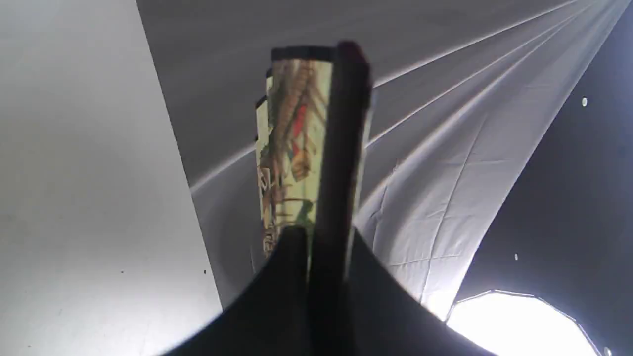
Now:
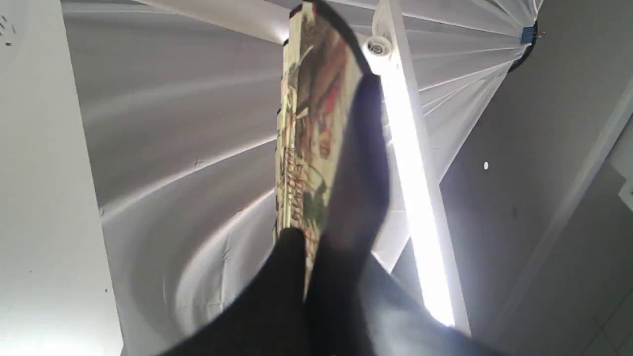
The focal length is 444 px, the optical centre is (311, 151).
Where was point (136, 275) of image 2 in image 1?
[227, 237]
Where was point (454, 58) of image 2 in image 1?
out of view
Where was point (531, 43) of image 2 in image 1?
out of view
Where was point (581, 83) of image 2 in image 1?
out of view
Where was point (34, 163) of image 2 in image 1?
[111, 144]
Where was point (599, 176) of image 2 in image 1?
out of view
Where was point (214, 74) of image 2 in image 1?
[289, 24]
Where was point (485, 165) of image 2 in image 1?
[588, 102]
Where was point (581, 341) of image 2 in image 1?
out of view
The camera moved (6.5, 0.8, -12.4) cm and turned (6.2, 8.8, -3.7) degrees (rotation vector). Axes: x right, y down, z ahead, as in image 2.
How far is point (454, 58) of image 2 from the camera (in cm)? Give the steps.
Match in image 1: out of view, so can't triangulate
Estimated depth ≈ 153.0 cm
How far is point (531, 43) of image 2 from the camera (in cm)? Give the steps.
Match in image 1: out of view, so can't triangulate
Estimated depth ≈ 158.9 cm
